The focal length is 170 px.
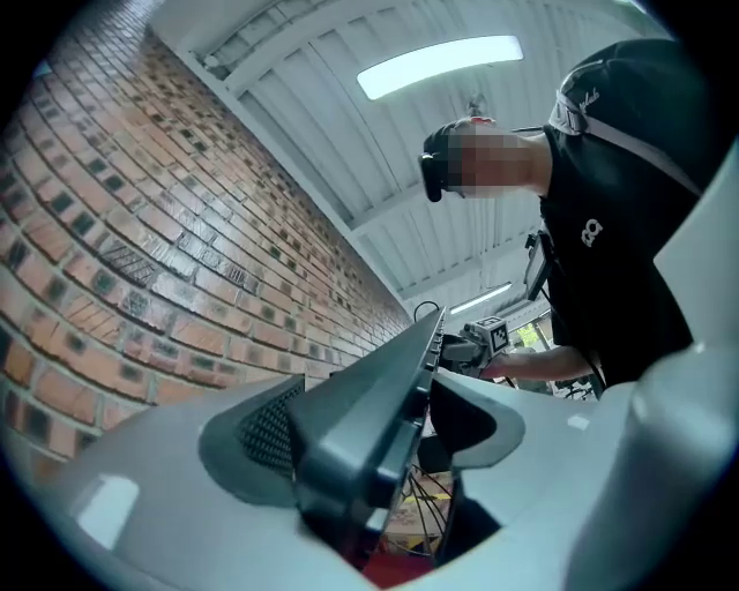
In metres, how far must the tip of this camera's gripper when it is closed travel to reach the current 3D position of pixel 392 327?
1.426

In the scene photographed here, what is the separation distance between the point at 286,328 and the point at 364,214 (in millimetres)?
1527

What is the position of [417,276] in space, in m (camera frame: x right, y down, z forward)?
(0.772, -0.267, 2.687)

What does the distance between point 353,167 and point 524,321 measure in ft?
18.311

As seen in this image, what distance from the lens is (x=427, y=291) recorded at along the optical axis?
8.930 feet

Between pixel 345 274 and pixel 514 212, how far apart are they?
2550 millimetres

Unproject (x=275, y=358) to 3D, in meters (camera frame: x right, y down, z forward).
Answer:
(-0.239, 0.168, 0.403)

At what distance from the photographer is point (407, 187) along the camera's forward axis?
1547 millimetres

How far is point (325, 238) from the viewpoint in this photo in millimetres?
1001

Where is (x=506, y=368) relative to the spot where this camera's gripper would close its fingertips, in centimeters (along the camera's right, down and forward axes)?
(31.0, 12.1, 21.3)

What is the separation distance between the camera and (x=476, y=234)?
2.151 meters

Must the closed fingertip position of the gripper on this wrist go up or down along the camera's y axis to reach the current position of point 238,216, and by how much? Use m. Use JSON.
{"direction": "up", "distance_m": 0.299}

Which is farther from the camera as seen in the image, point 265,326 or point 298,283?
point 298,283

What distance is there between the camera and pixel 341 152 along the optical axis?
47.41 inches

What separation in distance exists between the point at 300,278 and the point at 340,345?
31.0cm

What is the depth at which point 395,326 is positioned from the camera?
1627mm

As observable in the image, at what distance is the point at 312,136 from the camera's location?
3.459 ft

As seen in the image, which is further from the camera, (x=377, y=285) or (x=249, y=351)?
(x=377, y=285)

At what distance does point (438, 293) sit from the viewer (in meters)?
3.171

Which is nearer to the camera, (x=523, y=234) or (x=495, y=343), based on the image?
(x=495, y=343)

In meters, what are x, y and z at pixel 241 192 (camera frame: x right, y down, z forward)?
(-0.455, -0.365, 0.494)

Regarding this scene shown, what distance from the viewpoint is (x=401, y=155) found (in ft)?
4.184

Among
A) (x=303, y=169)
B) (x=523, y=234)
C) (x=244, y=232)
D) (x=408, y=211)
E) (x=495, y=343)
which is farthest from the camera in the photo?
(x=523, y=234)

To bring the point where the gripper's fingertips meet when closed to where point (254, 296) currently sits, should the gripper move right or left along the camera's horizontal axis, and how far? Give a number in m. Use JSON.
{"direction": "left", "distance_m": 0.315}

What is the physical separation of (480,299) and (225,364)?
343.7 centimetres

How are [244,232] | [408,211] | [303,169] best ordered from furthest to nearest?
[408,211], [303,169], [244,232]

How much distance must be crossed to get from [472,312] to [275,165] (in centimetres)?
446.5
